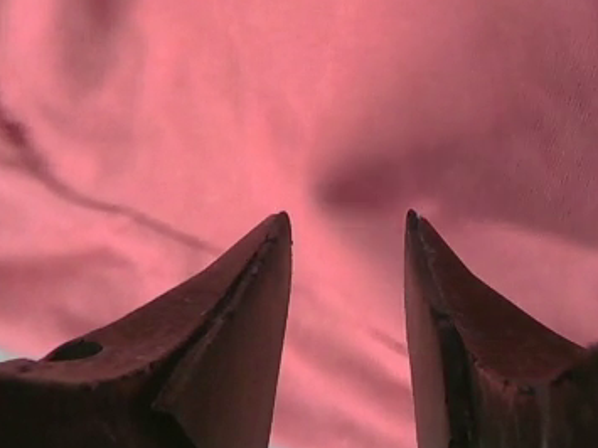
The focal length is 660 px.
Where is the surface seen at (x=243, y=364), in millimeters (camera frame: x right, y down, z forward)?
(-8, 21, 105)

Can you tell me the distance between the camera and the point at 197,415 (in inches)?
3.15

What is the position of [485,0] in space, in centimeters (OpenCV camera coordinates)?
(3.8, -4.5, 12.7)

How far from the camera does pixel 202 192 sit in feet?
0.60

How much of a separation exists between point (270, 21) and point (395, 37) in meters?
0.03

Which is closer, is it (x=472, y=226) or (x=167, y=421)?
(x=167, y=421)

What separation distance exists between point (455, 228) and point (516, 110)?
0.123 ft

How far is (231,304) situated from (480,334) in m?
0.04

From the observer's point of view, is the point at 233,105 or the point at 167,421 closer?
the point at 167,421

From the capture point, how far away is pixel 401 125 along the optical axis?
0.15m

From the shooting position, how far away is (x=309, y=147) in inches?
6.41

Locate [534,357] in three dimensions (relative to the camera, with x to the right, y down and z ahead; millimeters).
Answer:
(26, 15, 72)

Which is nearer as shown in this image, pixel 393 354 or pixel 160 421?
pixel 160 421

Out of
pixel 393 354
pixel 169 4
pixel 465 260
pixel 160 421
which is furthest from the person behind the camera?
pixel 393 354

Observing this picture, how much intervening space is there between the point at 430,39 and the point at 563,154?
4.0cm

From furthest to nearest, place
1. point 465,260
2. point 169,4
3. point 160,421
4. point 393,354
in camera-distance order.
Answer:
point 393,354 → point 465,260 → point 169,4 → point 160,421

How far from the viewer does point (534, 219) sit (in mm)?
157

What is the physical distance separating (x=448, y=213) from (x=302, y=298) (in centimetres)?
5.6

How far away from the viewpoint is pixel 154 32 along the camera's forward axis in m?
0.16

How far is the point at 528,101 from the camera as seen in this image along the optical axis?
0.14 meters

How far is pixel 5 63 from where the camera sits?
175 mm

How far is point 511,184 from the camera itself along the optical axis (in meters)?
0.15

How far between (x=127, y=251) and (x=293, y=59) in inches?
3.58
